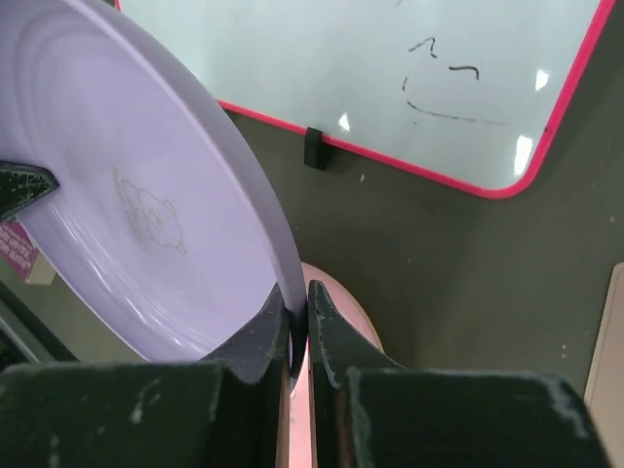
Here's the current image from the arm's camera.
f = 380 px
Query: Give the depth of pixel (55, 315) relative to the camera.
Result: 46.8 cm.
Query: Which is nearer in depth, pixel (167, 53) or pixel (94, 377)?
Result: Pixel (94, 377).
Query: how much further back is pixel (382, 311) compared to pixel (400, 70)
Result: 4.3 cm.
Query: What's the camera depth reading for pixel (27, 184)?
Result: 20.2 cm.
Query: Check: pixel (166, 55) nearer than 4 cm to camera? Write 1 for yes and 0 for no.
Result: 0
